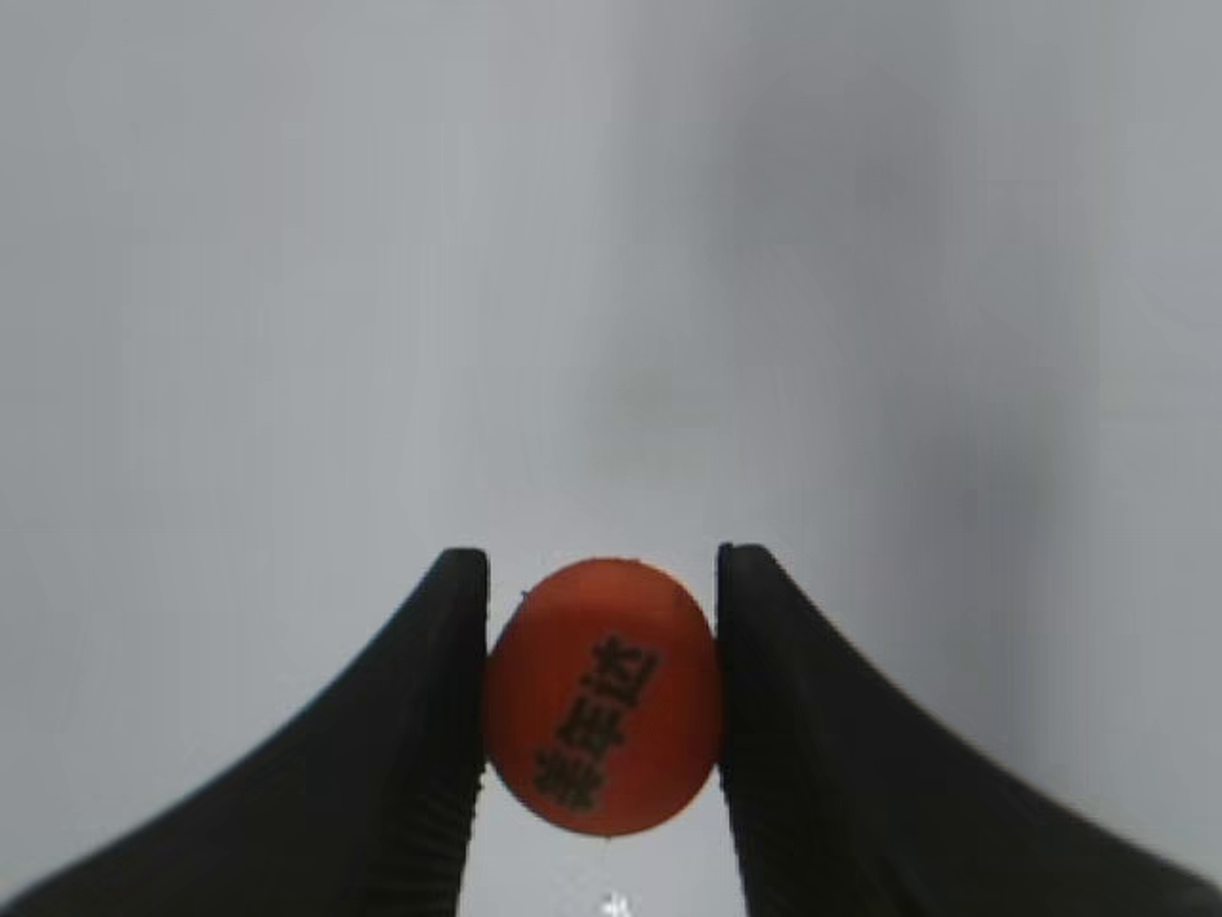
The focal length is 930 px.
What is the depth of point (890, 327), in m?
0.232
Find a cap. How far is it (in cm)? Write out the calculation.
Pixel: (602, 696)
Opposite edges: (602, 558), (602, 837)
Apparent size = 837 - 558 = 279 px
True size ≈ 3.2 cm
Distance = focal length · true size / apparent size = 930 · 3.2 / 279 = 10.7 cm
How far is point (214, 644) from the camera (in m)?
0.249
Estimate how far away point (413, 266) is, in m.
0.244
